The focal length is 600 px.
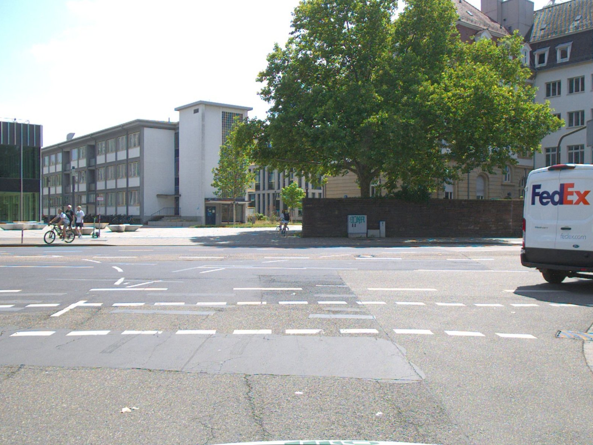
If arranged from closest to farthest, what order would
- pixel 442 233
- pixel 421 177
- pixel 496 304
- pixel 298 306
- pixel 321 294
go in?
pixel 298 306
pixel 496 304
pixel 321 294
pixel 442 233
pixel 421 177

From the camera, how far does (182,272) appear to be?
15.6 metres

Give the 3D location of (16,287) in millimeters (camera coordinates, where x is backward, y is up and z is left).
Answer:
(-12344, -1279, 5754)

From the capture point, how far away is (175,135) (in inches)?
2790

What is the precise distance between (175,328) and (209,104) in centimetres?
5945

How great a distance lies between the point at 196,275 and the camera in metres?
14.9

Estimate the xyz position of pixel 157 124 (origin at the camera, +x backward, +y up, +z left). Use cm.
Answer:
(-6882, 1070, 1600)

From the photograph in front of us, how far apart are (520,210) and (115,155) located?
67619 millimetres

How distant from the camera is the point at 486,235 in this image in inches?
1517

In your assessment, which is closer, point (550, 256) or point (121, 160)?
point (550, 256)

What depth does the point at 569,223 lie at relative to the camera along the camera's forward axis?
39.9 ft

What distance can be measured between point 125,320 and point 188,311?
3.44 ft

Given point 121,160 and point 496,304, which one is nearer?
point 496,304

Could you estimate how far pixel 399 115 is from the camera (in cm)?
3211

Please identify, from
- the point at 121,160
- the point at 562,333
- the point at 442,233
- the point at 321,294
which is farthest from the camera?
the point at 121,160

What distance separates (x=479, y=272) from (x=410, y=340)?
891cm

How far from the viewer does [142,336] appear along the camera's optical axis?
24.5 feet

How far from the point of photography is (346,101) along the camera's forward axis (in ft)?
115

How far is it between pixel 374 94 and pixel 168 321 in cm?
2692

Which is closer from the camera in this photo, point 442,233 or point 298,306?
point 298,306

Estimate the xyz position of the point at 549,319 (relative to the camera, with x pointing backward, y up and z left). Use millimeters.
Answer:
(-9250, -1435, -3909)

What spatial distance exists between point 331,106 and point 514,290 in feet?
73.3

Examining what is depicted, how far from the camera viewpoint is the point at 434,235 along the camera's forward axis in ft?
125
